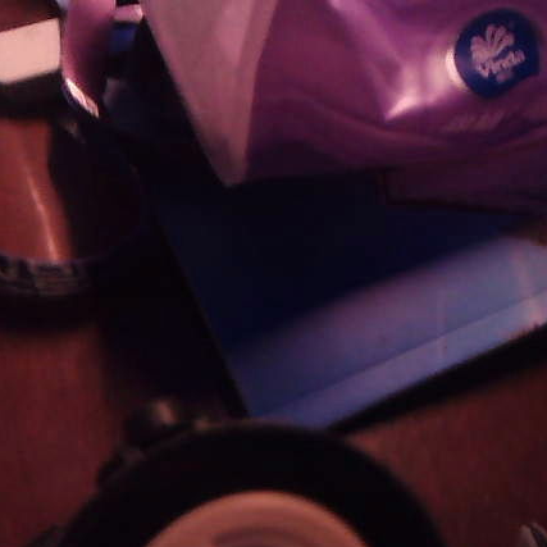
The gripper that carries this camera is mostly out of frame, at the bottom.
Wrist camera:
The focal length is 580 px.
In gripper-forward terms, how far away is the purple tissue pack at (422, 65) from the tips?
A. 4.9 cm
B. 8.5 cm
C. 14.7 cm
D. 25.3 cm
B. 8.5 cm
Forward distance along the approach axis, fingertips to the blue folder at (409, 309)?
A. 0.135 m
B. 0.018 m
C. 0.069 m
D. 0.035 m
C. 0.069 m
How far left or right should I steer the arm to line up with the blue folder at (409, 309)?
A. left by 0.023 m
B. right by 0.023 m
B. right by 0.023 m
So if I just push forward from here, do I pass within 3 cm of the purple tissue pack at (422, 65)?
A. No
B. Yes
A. No
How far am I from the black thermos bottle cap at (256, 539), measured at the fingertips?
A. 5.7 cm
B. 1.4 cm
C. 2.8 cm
B. 1.4 cm
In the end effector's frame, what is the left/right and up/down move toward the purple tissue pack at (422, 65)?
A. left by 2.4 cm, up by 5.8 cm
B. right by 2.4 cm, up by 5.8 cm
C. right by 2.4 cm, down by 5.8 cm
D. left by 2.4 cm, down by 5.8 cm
B. right by 2.4 cm, up by 5.8 cm
